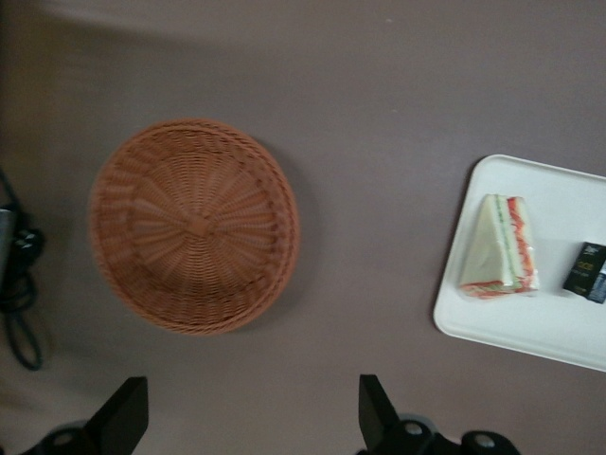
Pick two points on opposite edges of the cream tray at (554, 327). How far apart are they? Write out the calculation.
Physical size ≈ 26.7 cm
Opposite edges: (517, 350), (559, 167)
Size in the image = √((559 - 517)² + (350 - 167)²) = 188 px
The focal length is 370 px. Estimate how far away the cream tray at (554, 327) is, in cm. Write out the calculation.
Depth = focal length · physical size / size in the image = 370 · 26.7 / 188 = 52.5 cm
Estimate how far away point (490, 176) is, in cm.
50.7
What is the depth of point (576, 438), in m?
0.542
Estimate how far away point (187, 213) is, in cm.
53.0
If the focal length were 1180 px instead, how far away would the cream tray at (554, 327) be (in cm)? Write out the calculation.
Depth = focal length · physical size / size in the image = 1180 · 26.7 / 188 = 167.6 cm
